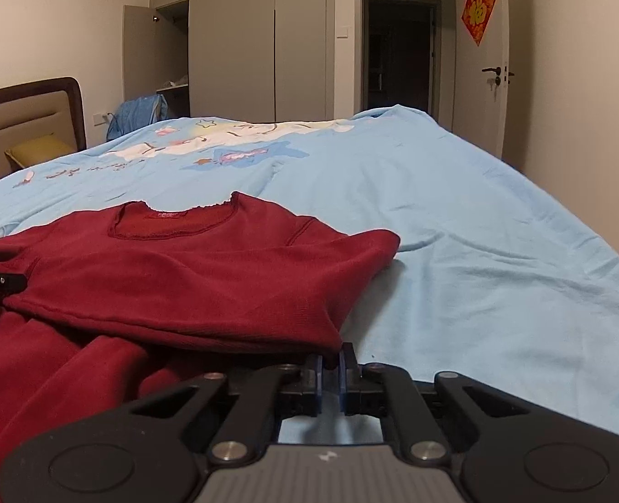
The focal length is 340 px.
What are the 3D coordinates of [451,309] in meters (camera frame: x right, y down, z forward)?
(0.092, 0.037, 0.205)

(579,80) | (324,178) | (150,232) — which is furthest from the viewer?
(579,80)

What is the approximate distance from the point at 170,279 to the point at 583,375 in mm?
271

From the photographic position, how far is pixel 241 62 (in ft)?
8.172

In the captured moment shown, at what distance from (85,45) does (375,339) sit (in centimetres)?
292.3

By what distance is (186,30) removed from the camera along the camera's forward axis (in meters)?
2.857

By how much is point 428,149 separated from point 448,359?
53.1 centimetres

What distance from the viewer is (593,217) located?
125.0 cm

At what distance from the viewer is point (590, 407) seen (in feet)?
0.374

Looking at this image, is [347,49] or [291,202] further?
[347,49]

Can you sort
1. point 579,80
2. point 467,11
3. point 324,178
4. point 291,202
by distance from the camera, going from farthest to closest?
point 467,11 > point 579,80 > point 324,178 > point 291,202

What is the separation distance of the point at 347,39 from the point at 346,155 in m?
2.290

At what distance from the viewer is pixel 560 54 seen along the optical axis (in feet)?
4.361

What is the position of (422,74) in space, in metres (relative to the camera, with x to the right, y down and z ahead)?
(1.344, -2.186, 3.569)

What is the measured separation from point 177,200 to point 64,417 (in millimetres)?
386

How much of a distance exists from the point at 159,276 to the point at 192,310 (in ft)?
0.191

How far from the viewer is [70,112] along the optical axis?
167.8 centimetres

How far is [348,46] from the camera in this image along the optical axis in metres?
2.330

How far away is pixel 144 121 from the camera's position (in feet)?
7.631

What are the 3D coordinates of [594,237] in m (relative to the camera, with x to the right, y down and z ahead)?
(0.288, -0.018, 0.253)

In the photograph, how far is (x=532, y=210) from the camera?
34.1cm

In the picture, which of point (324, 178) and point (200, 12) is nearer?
point (324, 178)

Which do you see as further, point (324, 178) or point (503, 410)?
point (324, 178)
